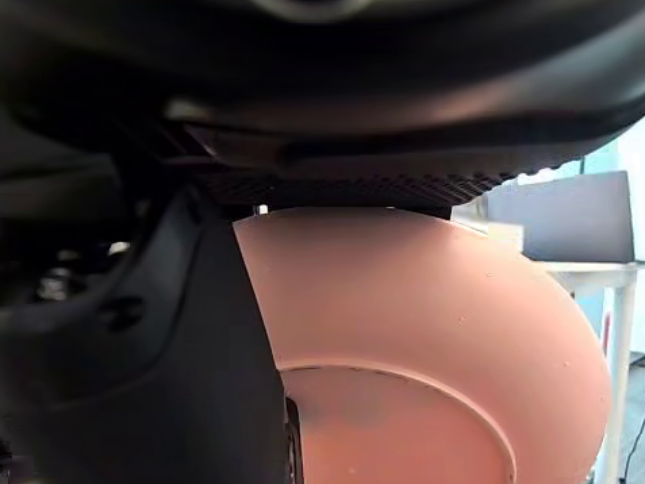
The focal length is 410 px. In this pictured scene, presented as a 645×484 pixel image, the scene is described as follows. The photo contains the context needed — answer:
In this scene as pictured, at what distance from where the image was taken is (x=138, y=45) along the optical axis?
0.048 metres

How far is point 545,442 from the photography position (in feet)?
0.343

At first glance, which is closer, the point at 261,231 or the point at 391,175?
the point at 391,175

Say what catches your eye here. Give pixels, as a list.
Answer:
- pink plate (426, 383)

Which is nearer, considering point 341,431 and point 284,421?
point 284,421

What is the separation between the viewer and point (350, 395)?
10.3cm

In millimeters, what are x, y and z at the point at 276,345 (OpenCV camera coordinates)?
(-11, 25, 97)

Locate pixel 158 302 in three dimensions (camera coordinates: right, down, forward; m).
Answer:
(-0.021, 0.008, 0.053)

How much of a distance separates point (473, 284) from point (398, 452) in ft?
0.176

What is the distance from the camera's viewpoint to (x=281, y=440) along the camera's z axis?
3.22 inches

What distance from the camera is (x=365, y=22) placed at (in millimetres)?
46

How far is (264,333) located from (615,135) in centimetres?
6.5

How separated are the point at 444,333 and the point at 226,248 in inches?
2.36

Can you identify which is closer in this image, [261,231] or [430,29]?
[430,29]

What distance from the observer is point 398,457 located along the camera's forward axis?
11.2 centimetres

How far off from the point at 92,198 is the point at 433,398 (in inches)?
3.46

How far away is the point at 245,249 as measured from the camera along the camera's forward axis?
100 millimetres

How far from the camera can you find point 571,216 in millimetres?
1069
